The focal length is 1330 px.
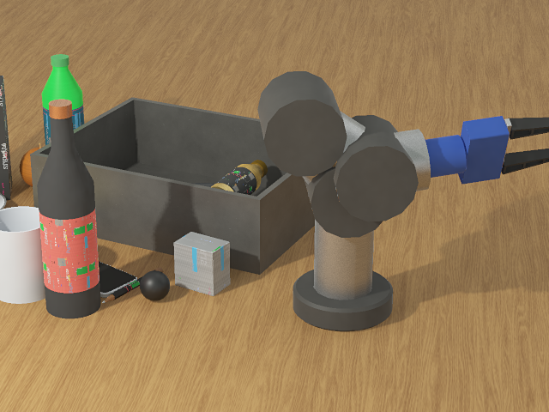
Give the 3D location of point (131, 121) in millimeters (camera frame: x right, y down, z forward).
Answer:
(-248, -147, 2314)

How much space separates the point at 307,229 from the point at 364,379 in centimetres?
44.8

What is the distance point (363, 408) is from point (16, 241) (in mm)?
546

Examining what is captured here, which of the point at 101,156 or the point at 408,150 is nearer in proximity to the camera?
the point at 408,150

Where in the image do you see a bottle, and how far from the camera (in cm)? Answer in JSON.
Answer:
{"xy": [68, 223], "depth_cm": 177.9}

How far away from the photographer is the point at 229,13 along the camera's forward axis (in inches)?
127.98

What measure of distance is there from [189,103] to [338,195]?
997mm

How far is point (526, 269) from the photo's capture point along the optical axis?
1.978 metres

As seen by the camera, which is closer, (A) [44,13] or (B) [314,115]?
(B) [314,115]

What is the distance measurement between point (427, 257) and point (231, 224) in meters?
0.306

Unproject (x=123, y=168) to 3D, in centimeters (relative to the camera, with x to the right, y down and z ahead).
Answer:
(-26.3, -6.5, 231.7)

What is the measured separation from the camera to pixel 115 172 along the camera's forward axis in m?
2.012

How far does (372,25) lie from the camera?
10.362 ft

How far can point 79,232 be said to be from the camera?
1.790m

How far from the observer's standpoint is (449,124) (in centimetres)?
254.1

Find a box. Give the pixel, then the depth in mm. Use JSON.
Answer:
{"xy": [202, 263], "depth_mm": 1887}

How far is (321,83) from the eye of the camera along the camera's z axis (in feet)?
5.770

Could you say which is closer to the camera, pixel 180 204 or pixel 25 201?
pixel 180 204

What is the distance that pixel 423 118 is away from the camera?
2571 millimetres
